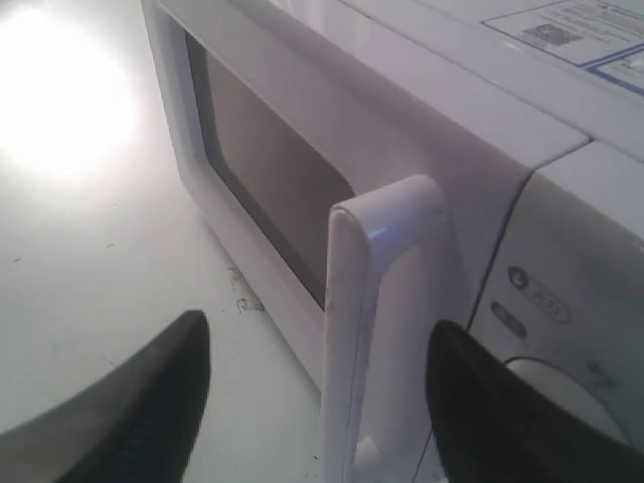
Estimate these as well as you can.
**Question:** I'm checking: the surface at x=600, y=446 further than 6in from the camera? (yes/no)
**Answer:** No

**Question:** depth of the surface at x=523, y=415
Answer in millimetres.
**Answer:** 78mm

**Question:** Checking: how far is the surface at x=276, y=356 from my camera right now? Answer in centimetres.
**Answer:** 35.4cm

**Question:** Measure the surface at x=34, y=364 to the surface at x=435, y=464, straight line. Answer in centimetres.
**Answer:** 29.4cm

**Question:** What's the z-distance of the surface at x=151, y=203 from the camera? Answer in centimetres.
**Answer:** 47.9cm

